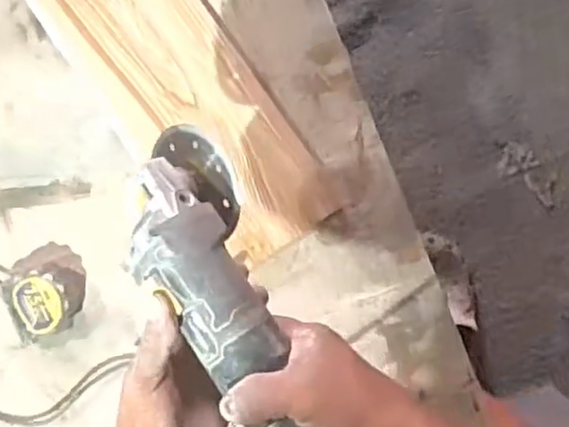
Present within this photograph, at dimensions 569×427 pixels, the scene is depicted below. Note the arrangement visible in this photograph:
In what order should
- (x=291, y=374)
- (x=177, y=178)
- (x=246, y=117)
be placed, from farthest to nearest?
1. (x=246, y=117)
2. (x=177, y=178)
3. (x=291, y=374)

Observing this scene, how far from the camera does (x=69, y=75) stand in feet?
2.36

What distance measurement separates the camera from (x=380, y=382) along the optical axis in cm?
42.8

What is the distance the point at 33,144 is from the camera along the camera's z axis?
2.406ft

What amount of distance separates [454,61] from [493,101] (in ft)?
0.33

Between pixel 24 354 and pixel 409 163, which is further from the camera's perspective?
pixel 409 163

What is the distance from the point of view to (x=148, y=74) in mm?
720

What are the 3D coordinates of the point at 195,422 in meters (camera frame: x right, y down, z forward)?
(-0.066, 0.150, 0.461)

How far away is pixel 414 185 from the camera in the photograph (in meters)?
1.15

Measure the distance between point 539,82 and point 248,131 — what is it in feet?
2.20

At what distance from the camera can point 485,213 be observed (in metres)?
1.15

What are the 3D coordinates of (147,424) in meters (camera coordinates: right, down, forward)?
(-0.098, 0.147, 0.442)

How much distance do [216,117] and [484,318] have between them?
68.3cm

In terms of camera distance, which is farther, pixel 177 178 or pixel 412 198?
pixel 412 198

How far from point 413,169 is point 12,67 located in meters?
0.71

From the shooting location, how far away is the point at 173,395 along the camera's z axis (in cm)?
46.2

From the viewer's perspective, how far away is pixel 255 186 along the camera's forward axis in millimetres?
742

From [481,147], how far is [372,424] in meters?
0.82

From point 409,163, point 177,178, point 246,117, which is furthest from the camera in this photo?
point 409,163

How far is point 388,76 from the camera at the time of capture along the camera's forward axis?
112.7cm

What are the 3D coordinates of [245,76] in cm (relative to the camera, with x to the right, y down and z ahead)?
(-4.7, -16.3, 72.4)

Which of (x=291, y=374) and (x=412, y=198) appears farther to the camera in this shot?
(x=412, y=198)

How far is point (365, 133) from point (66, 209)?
37.5 cm
